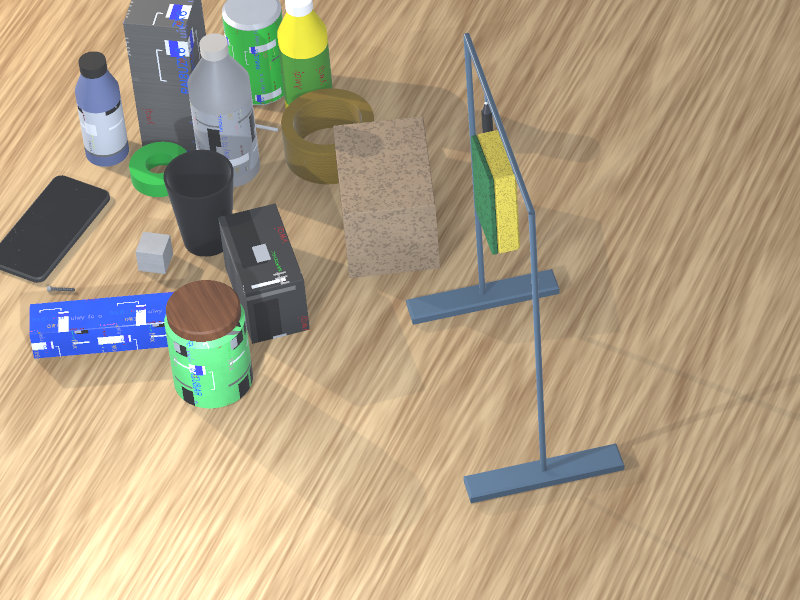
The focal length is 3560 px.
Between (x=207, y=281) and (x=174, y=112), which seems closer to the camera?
(x=207, y=281)

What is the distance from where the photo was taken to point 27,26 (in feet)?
13.48

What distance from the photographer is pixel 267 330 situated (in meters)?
3.74

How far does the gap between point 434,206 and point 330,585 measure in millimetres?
451

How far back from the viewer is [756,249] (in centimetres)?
379.6

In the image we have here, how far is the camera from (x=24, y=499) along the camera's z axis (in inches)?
142.42

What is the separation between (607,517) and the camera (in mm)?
3556

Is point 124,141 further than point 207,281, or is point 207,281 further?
point 124,141

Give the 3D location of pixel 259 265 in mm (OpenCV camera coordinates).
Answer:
(-147, -36, 3716)

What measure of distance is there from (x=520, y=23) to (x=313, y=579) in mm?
831

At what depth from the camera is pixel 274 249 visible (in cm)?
373.0

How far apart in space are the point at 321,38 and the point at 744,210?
49.9 centimetres

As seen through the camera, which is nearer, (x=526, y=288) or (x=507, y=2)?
(x=526, y=288)

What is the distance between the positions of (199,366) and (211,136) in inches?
12.97

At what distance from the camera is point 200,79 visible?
3813 millimetres

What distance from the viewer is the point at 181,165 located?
12.502 ft

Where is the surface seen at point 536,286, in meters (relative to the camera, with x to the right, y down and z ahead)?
(0.130, -0.013, 3.388)

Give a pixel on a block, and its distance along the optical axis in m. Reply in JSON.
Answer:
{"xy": [154, 252], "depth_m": 3.804}
